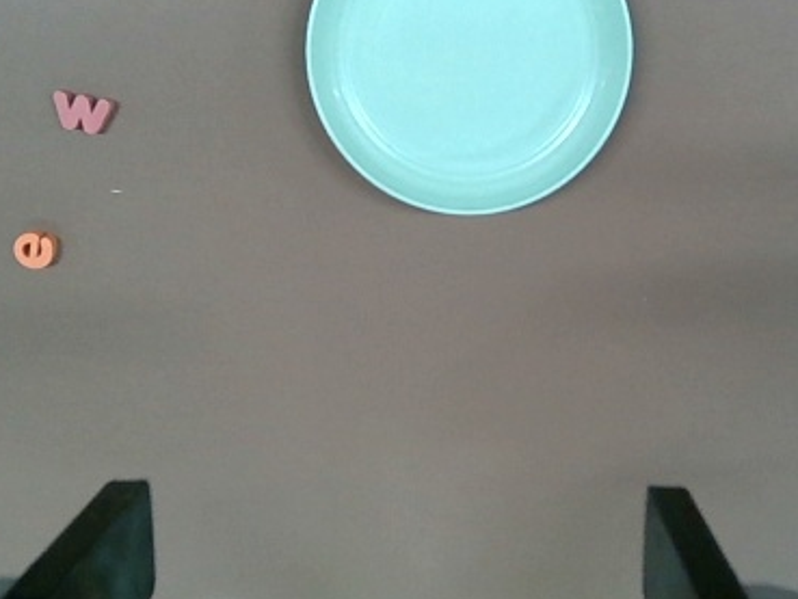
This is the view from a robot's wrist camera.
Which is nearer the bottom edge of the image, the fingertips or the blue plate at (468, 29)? The fingertips are closer to the bottom edge than the blue plate at (468, 29).
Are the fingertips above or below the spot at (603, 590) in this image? In the image, the fingertips are above the spot at (603, 590).
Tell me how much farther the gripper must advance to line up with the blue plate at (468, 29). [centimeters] About 37.6 centimetres, forward only.
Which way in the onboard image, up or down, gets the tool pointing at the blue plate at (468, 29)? Shift up.
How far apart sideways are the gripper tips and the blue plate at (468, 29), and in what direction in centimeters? Roughly 1.8 centimetres right.
